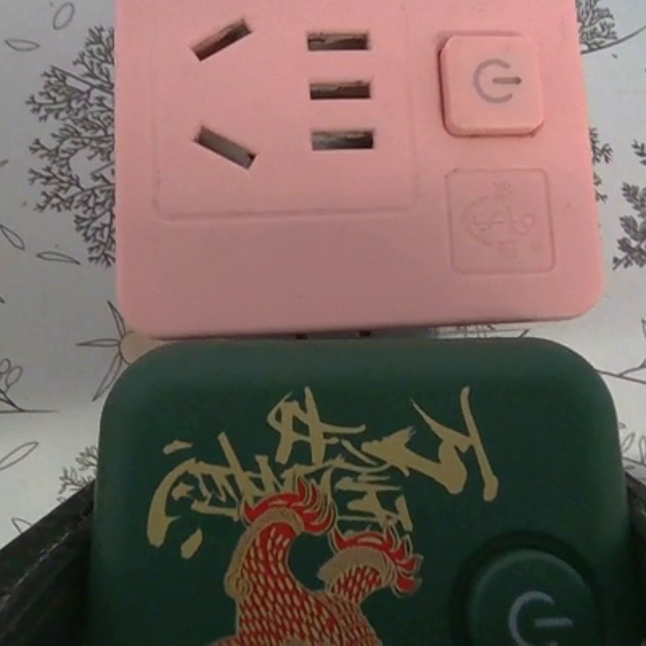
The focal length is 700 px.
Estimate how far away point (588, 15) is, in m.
0.186
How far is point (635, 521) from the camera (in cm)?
7.5
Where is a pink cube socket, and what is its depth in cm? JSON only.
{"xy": [352, 116], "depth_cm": 8.5}
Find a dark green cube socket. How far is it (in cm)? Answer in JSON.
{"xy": [360, 486], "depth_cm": 7.0}
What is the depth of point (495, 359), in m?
0.075
